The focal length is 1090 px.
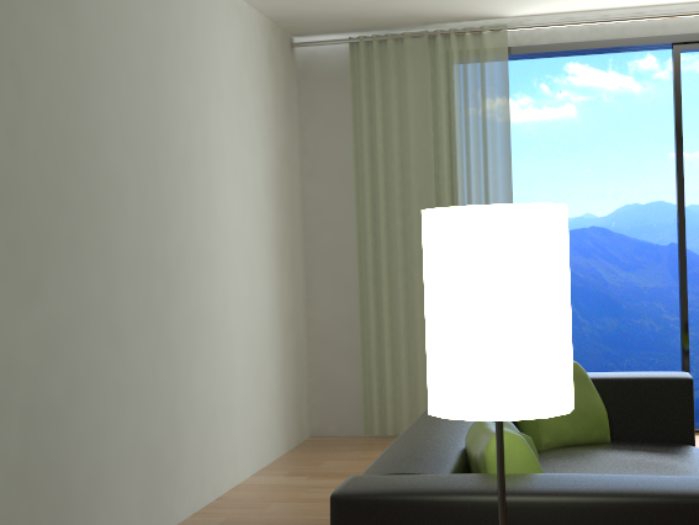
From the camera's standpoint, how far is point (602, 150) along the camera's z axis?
12861mm

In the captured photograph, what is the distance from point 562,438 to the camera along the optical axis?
434cm

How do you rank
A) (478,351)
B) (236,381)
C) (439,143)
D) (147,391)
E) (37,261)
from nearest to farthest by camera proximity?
(478,351) < (37,261) < (147,391) < (236,381) < (439,143)

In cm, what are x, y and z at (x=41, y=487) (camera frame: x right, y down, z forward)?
(-105, 76, 371)

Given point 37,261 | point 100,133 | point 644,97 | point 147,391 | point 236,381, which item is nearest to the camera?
point 37,261

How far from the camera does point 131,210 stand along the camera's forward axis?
14.9 feet

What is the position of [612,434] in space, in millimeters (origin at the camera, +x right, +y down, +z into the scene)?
(1106, 724, 4575)

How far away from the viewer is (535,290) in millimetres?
1995

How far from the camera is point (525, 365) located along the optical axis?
199cm

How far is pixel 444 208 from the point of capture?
2.03m

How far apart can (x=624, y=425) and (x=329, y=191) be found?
317 cm

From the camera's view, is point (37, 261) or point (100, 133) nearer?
point (37, 261)

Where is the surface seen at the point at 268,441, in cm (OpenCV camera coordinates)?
(-47, 104, 630)

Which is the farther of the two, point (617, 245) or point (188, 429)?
point (617, 245)

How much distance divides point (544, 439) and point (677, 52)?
136 inches

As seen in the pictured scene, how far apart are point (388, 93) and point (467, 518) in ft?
16.1

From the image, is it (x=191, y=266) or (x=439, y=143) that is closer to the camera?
(x=191, y=266)

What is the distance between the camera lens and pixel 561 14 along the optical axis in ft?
22.2

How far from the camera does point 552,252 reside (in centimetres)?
202

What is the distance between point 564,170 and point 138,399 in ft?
30.2

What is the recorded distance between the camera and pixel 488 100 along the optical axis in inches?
270

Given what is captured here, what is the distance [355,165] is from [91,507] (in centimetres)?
351

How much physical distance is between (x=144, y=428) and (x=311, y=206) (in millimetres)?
2937
